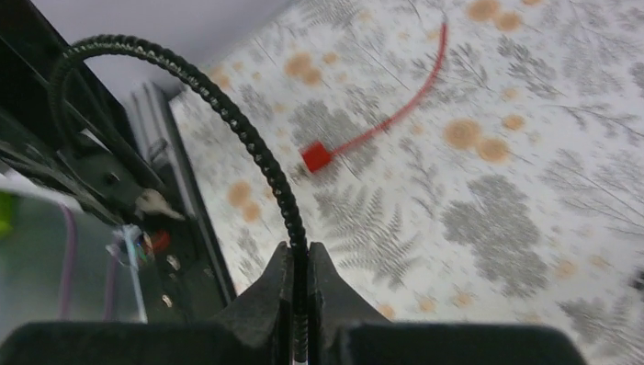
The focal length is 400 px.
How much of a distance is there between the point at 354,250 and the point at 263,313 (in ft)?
1.275

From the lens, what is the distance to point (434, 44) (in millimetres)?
535

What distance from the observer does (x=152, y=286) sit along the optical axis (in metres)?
0.553

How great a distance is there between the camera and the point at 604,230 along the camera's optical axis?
37.4cm

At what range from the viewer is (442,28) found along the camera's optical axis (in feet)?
1.774

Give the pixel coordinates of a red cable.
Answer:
(407, 108)

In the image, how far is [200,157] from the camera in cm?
62.3

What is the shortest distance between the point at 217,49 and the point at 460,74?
486 millimetres

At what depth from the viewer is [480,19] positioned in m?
0.523

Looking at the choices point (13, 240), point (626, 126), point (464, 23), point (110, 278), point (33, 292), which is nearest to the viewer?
point (626, 126)

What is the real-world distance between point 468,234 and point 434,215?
41mm

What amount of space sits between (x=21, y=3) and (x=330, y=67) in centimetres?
44.8

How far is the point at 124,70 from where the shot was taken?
2.400ft

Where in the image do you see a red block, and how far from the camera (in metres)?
(315,156), 0.515 metres

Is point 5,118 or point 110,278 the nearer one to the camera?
point 5,118

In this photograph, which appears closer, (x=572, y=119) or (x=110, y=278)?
(x=572, y=119)

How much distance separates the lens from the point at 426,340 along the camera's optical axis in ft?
0.108

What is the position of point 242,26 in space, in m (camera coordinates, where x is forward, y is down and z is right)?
(0.764, -0.298, -0.154)

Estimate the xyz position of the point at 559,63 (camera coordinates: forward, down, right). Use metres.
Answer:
(0.458, -0.132, 0.265)
